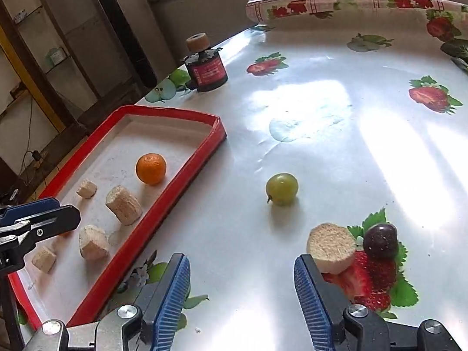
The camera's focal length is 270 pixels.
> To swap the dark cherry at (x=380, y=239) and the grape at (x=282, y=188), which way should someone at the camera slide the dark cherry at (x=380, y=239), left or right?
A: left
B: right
A: left
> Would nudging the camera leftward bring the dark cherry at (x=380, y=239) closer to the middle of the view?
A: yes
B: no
B: no
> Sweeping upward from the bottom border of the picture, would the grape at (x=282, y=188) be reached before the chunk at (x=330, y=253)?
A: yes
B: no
B: no
